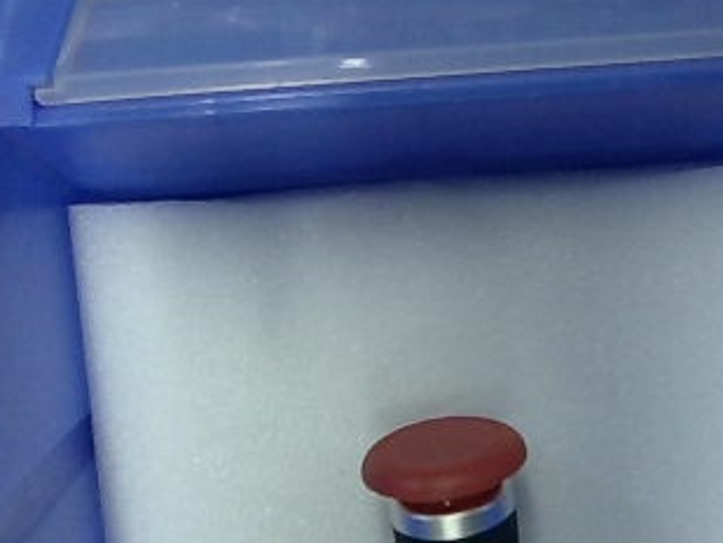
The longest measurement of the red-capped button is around 37 mm.
